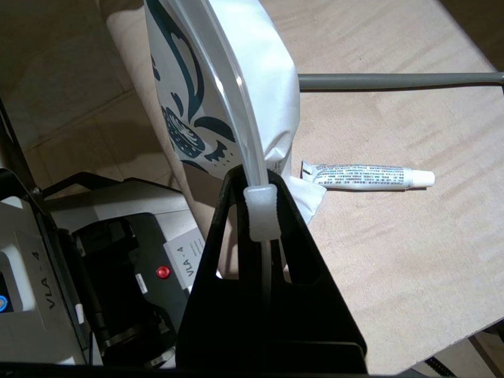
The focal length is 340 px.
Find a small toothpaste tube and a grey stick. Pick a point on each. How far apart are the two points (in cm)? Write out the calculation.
Small toothpaste tube: at (365, 177), depth: about 19.6 cm
Grey stick: at (412, 79), depth: about 21.3 cm
Gap in the image plane: about 7.2 cm
Depth gap = 21.3 - 19.6 = 1.7 cm
Total distance = sqrt(gap in the image plane^2 + depth gap^2) = sqrt(7.2^2 + 1.7^2) = 7.4 cm
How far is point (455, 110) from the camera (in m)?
0.212
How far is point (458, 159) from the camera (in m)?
0.204
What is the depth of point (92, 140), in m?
1.145
